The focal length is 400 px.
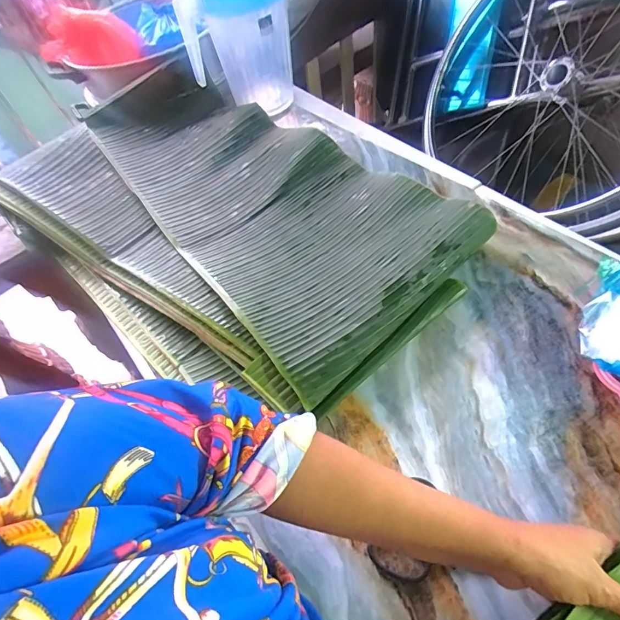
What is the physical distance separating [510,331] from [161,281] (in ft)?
1.564

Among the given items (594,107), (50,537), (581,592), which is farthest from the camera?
(594,107)

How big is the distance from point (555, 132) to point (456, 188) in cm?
38.6

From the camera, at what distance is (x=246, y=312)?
0.503m

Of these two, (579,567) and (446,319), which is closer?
(579,567)

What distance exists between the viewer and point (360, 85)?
135.0cm

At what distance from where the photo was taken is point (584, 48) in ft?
2.230

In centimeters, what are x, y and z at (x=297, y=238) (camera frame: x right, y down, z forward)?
(-1.9, -10.9, 61.3)

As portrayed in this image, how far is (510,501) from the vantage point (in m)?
0.392

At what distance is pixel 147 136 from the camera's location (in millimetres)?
758

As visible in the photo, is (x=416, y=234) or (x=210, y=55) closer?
(x=416, y=234)

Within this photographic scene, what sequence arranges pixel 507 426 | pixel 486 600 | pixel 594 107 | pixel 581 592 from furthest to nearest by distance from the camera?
pixel 594 107
pixel 507 426
pixel 486 600
pixel 581 592

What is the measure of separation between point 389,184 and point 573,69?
15.36 inches

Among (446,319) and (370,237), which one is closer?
(446,319)

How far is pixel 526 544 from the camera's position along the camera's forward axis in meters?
0.285

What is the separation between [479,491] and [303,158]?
0.575 metres

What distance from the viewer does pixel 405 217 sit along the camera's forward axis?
1.943 feet

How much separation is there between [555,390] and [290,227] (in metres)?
0.423

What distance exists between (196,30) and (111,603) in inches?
35.34

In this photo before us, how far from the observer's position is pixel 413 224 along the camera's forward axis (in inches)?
22.70

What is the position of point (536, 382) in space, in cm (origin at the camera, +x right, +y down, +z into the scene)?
(26.5, 8.6, 46.0)

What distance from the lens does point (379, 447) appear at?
1.450ft

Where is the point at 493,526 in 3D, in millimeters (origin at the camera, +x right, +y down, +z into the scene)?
(138, 163, 291)
